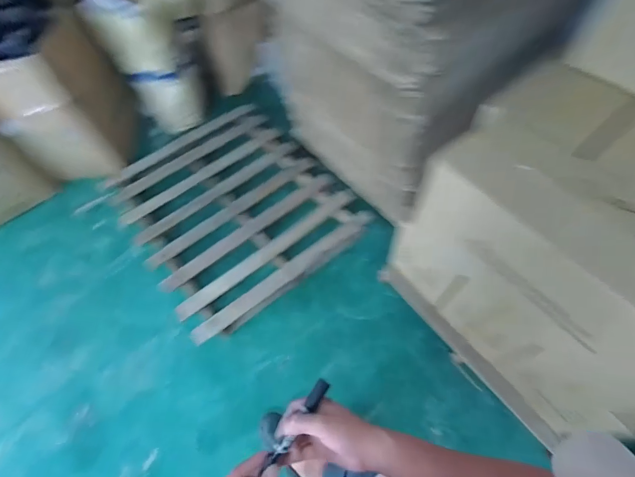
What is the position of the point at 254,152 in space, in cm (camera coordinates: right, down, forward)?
(-38.4, -52.5, 204.5)

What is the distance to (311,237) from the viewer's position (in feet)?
5.729

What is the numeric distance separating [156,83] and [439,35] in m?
1.678

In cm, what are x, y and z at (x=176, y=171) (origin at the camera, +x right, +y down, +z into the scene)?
(-81.3, -38.9, 194.3)

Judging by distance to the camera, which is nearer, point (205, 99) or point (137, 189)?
point (137, 189)

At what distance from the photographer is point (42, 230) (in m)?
1.851

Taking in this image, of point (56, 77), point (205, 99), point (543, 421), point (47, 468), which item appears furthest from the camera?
point (205, 99)

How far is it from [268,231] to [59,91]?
4.135 ft

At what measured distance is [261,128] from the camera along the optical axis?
2167 millimetres

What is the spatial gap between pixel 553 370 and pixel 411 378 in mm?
586

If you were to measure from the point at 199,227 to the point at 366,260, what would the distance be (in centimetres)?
88.7

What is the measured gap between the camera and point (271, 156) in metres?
2.008

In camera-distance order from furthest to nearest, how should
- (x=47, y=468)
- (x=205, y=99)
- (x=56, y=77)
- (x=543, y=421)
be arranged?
(x=205, y=99) > (x=56, y=77) > (x=47, y=468) > (x=543, y=421)

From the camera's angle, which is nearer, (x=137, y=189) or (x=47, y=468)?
(x=47, y=468)

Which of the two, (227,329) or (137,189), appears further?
(137,189)

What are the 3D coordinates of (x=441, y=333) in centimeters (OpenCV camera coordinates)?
(54.2, 41.8, 147.9)

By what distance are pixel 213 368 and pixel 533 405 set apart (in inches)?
50.41

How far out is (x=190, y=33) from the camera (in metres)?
2.006

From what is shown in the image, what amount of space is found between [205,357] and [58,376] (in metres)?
0.697

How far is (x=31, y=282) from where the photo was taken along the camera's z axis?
1.778 meters

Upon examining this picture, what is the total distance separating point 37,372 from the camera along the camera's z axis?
1579 mm

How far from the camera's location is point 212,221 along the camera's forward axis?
5.846ft

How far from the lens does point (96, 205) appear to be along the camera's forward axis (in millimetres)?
1870
